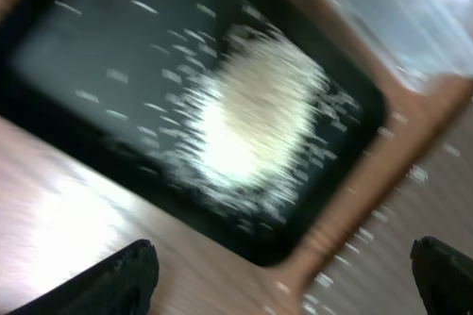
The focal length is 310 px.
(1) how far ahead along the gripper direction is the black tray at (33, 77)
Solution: about 15.3 centimetres
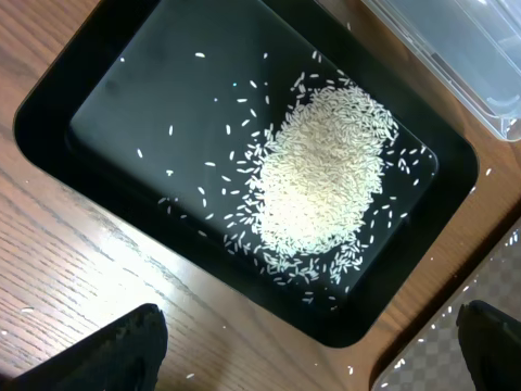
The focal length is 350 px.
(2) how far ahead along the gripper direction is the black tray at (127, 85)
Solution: about 18.5 centimetres
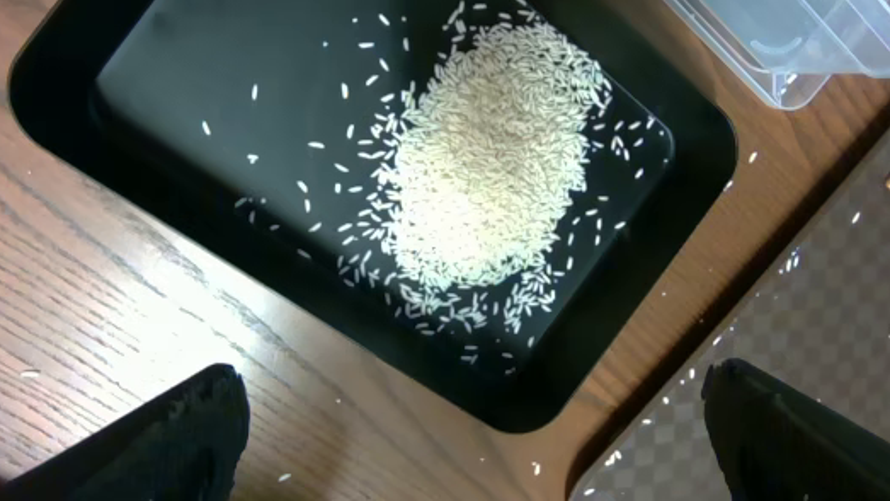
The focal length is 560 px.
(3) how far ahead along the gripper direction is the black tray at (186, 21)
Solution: about 18.5 centimetres
